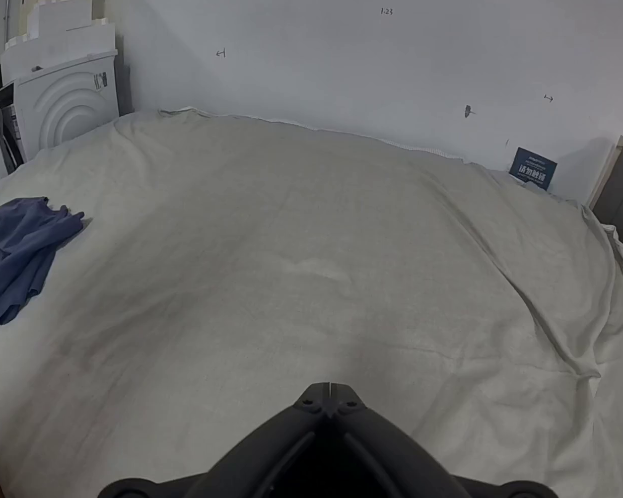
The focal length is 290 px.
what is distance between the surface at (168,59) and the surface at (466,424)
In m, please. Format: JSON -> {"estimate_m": 1.584}
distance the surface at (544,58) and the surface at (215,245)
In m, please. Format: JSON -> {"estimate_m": 1.117}
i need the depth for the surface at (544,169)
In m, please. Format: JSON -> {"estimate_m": 0.796}
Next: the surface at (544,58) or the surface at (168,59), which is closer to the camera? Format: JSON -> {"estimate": "surface at (544,58)"}
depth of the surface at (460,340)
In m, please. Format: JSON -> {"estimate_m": 0.297}
